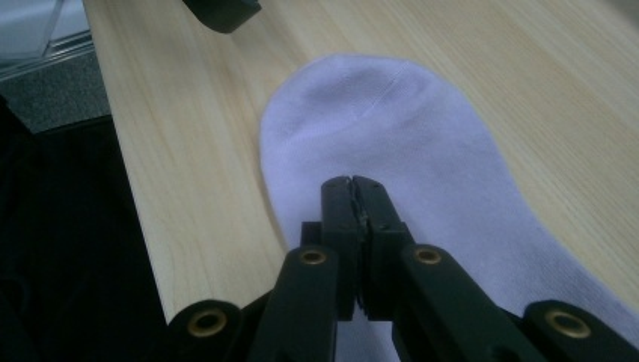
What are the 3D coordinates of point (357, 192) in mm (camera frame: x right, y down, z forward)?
(11, 3, 91)

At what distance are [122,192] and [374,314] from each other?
205 mm

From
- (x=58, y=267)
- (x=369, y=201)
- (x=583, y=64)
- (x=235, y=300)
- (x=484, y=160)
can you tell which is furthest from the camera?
(x=58, y=267)

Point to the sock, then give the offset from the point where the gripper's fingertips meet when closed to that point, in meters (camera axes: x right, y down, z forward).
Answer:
(392, 127), offset (0.022, -0.031, 0.023)

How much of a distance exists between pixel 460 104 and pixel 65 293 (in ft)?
0.778

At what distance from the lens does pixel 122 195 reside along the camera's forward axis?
0.217 meters

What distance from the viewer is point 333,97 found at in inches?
5.55

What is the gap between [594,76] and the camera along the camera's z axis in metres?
0.147

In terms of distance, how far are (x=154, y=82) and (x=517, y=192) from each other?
0.513ft

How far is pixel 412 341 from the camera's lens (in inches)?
2.53

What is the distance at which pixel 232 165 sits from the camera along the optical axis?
0.127 metres

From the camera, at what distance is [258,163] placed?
0.127 metres

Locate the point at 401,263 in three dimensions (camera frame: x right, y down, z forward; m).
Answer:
(0.017, 0.016, 0.065)

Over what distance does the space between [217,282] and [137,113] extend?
0.261 feet

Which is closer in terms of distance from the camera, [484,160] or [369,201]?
[369,201]

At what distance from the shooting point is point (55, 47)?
899mm

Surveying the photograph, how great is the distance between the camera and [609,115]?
0.138m

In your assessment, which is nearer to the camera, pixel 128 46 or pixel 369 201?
pixel 369 201
